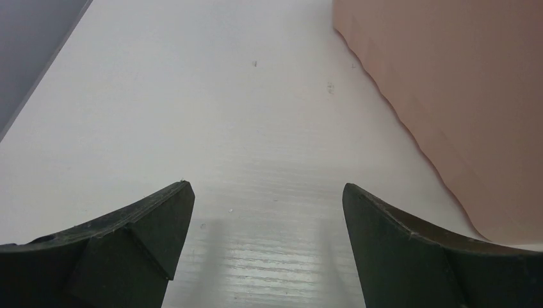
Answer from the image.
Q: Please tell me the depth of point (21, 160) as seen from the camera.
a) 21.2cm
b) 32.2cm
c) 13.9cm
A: a
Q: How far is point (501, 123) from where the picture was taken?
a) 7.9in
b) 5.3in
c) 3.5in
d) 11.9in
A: b
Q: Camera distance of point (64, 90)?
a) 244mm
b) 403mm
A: a
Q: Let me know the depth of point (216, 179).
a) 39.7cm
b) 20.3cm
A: b
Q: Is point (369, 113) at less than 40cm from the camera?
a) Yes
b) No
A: a
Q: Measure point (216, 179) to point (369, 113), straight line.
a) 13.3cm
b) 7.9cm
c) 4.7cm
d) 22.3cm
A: a
